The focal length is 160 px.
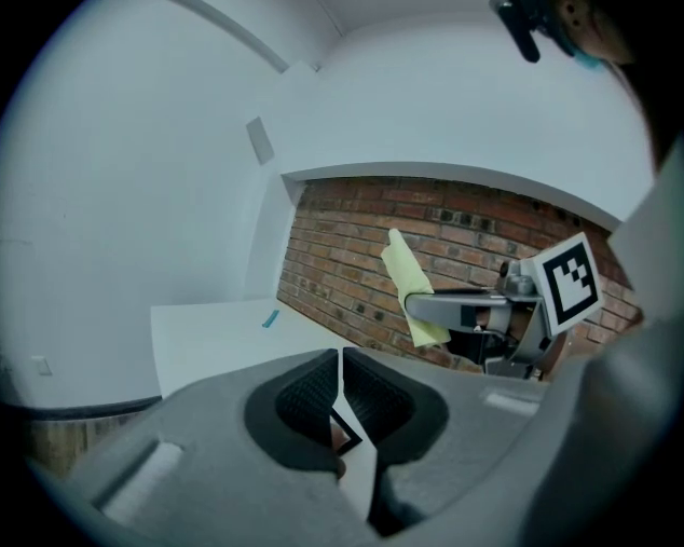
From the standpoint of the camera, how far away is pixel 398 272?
189 mm

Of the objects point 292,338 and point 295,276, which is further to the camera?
point 295,276

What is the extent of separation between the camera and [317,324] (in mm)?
718

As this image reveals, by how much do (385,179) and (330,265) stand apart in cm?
43.8

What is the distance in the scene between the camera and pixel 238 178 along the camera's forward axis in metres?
0.65

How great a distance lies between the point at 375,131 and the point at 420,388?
0.71 m

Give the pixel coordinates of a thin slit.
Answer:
(340, 369)

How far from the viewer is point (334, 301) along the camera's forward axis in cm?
69.4

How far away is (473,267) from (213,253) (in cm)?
101.8

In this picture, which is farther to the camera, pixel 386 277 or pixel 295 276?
pixel 295 276

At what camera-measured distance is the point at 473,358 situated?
0.15 m

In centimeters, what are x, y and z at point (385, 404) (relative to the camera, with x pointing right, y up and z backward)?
(2.2, -6.6, -6.8)

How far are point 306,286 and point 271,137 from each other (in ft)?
2.49

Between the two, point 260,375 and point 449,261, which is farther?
point 449,261

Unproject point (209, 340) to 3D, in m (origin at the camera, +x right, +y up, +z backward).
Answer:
(-0.383, -0.196, -0.377)

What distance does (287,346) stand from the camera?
49.0 cm

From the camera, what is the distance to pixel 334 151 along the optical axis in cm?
55.4

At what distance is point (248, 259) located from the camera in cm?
73.3
